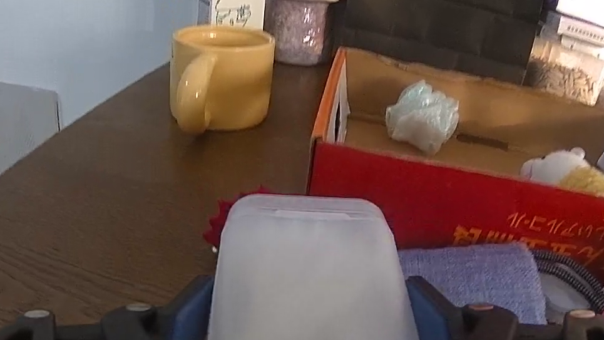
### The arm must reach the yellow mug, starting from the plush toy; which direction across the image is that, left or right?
left

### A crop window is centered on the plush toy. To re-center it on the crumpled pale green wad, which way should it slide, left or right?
left

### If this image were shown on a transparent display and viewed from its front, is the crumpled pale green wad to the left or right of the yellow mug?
right

